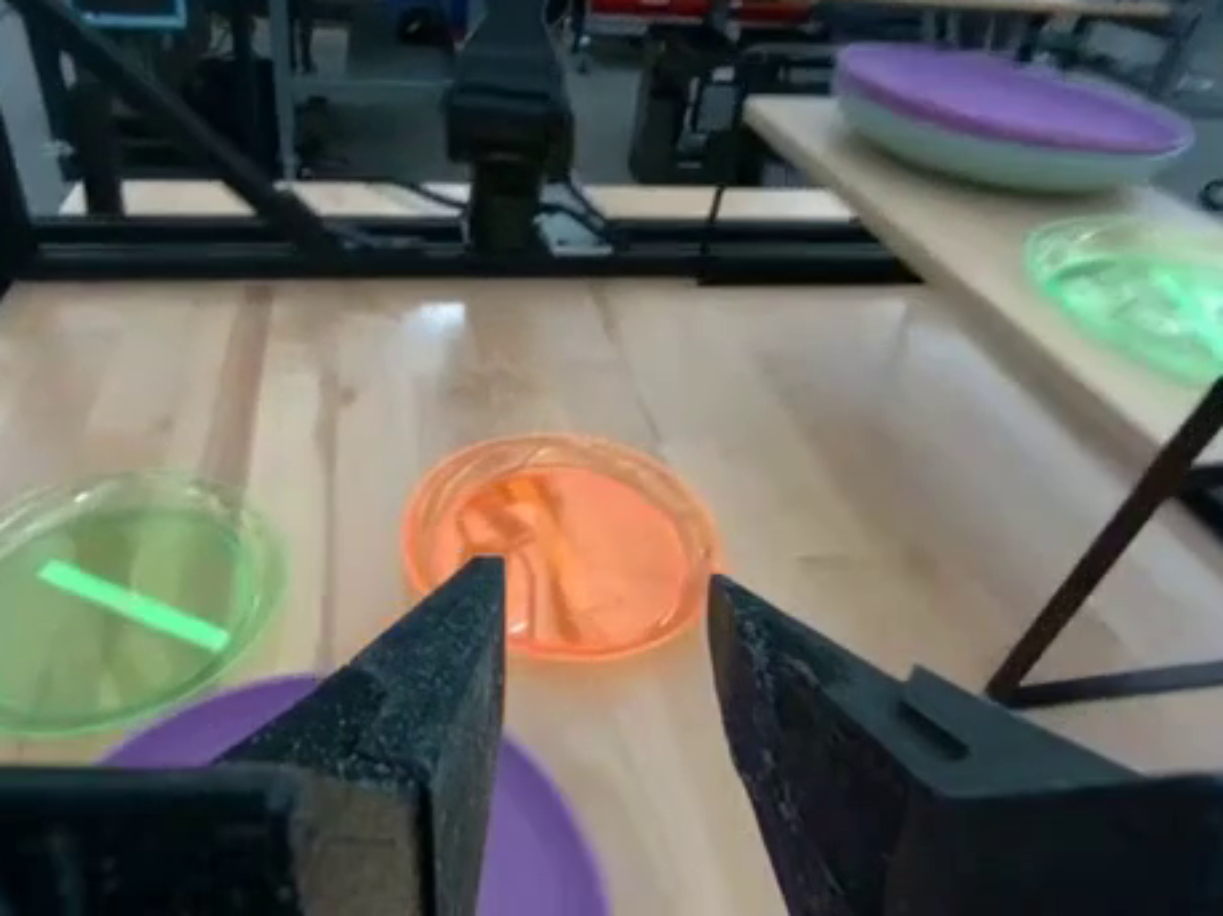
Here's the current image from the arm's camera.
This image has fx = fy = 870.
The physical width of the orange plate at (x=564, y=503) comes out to 15 cm.
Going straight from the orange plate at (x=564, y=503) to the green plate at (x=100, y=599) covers 23 cm.
